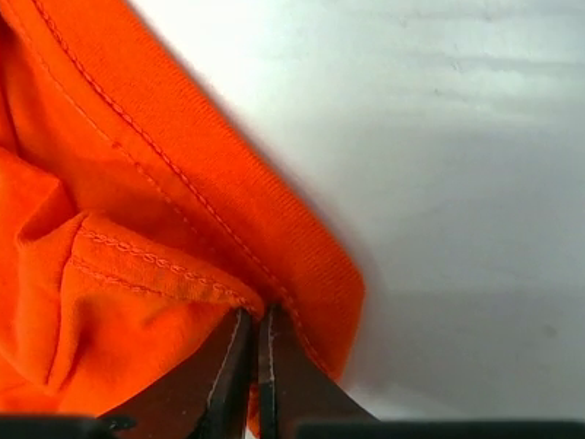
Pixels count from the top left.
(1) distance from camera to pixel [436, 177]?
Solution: Estimated at 0.118 metres.
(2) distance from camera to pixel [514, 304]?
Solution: Estimated at 0.117 metres.
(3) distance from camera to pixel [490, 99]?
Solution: Estimated at 0.109 metres.
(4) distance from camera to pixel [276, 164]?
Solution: Estimated at 0.134 metres.
